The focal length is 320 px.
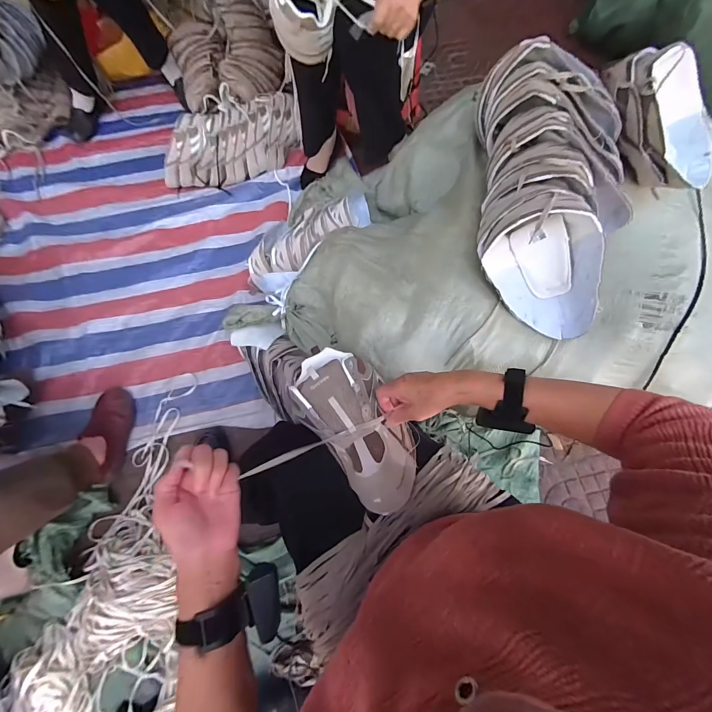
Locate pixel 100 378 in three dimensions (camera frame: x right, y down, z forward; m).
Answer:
(-0.716, 0.063, 0.902)

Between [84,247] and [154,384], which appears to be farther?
[84,247]

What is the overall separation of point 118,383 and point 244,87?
1008 millimetres

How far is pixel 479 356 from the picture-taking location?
608 millimetres

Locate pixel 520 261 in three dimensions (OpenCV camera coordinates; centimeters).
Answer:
(30.1, -17.2, 59.2)

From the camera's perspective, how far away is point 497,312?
60.4cm

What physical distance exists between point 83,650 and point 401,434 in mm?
779

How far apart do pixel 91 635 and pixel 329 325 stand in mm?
777

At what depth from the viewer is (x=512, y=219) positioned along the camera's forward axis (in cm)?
51.4

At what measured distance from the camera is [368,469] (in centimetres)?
44.4

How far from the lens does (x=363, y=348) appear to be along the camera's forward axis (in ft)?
2.015

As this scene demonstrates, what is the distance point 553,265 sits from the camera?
56.2cm

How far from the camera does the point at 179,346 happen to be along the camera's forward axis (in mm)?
954

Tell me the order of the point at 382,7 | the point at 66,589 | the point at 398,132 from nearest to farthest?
the point at 382,7, the point at 66,589, the point at 398,132

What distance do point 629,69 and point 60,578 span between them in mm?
1431

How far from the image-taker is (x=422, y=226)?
68.5 centimetres

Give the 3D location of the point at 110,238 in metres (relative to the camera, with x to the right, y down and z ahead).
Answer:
(-0.800, -0.382, 1.051)

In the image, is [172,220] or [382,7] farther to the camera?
[172,220]

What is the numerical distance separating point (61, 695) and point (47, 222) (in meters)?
1.261

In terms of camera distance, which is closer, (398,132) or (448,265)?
(448,265)

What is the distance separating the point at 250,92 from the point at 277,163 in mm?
216

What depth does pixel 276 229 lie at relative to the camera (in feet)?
3.335

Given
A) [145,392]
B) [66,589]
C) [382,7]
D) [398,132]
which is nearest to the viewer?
[382,7]
